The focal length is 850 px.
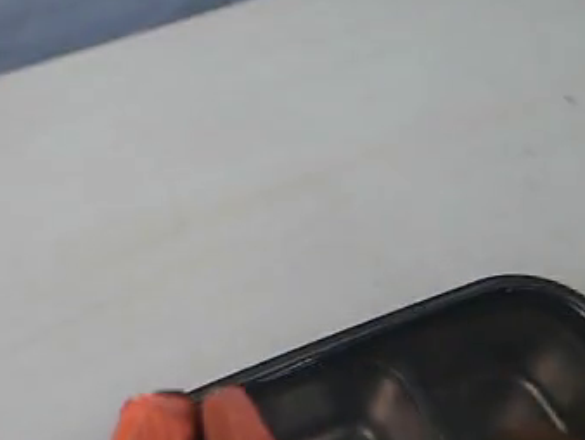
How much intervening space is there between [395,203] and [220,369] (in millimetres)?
154

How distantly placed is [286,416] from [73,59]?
30.8cm

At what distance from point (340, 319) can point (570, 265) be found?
13.6 centimetres

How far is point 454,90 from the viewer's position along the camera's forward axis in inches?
22.99

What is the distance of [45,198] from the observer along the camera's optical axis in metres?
0.496

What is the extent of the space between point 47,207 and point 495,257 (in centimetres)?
26.0

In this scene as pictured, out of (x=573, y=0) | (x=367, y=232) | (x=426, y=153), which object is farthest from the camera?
(x=573, y=0)

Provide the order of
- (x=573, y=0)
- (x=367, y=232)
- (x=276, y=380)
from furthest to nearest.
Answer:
(x=573, y=0), (x=367, y=232), (x=276, y=380)

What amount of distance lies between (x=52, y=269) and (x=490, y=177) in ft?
0.880

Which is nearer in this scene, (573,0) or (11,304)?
(11,304)

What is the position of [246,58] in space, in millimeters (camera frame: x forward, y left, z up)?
(587, 32, 111)

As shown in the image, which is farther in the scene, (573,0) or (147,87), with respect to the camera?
(573,0)

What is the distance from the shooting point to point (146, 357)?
1.433ft

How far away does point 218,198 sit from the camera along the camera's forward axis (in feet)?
1.668

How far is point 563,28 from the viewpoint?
63.2 cm

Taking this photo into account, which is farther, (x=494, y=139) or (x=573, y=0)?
(x=573, y=0)

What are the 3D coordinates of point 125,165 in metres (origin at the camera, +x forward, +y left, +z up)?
(0.517, 0.103, 0.034)

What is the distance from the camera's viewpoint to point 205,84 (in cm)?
56.8

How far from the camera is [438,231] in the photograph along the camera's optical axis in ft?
1.668

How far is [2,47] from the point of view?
24.56 inches

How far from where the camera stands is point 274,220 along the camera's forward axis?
50.1 centimetres

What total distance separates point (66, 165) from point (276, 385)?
0.222 metres

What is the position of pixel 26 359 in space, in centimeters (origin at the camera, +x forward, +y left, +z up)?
(42.9, 13.8, -7.3)
